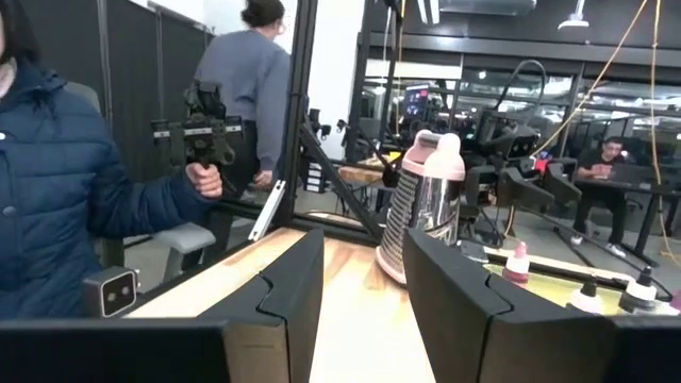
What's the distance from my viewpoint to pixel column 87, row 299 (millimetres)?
Around 386 mm.
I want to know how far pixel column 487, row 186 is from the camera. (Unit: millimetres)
That's 533 mm.
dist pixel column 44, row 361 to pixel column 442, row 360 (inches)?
Approximately 2.8 in.
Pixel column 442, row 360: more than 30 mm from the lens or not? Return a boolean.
True
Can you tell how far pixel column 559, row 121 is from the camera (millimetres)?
4070 mm, roughly.
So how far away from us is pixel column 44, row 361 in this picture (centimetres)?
Approximately 3.4 cm.
